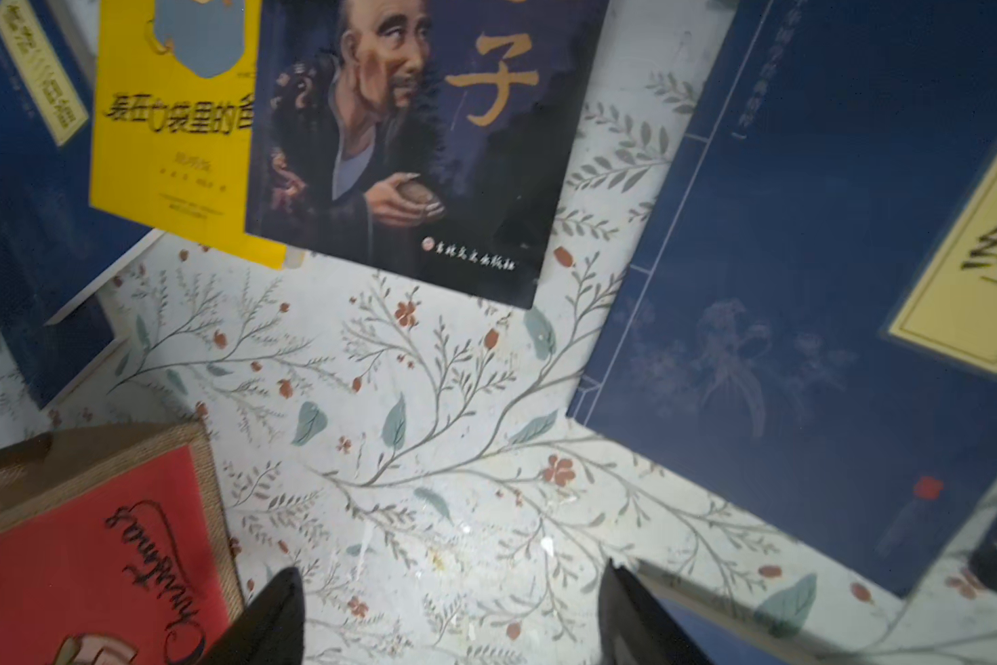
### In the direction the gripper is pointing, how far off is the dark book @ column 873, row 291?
~8.8 centimetres

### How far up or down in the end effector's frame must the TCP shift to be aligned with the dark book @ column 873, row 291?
3.0 centimetres up

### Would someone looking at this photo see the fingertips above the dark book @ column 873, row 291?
no

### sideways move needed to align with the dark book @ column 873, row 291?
14.4 centimetres right

